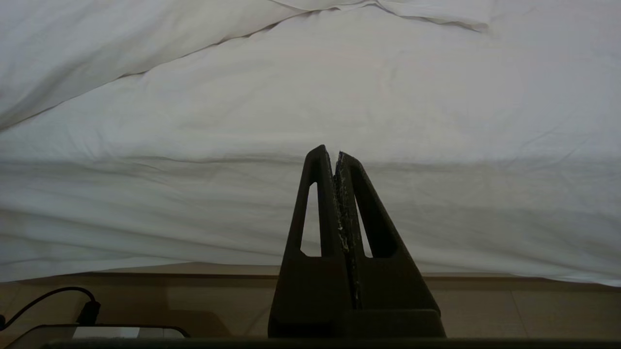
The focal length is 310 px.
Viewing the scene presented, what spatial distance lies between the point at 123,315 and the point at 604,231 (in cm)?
89.1

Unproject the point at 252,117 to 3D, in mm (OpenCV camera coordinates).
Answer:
(-61, -60, 329)

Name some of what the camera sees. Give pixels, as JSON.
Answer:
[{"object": "black cable", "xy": [89, 313]}]

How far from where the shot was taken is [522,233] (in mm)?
378

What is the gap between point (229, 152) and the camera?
325 mm

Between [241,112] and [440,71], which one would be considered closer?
[241,112]

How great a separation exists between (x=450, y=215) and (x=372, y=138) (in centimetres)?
13.5

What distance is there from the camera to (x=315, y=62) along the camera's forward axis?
1.189 ft

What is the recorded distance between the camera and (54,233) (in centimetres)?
42.6

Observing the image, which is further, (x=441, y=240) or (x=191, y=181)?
(x=441, y=240)

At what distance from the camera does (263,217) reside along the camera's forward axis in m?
0.374

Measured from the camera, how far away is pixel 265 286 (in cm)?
76.4

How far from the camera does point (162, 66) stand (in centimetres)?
35.5

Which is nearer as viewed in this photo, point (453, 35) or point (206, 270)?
point (453, 35)

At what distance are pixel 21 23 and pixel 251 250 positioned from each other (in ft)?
1.095

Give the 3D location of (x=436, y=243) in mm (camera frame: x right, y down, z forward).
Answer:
(159, 86, 399)

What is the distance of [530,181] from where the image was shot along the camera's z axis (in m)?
0.330

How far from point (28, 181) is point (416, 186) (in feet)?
1.439
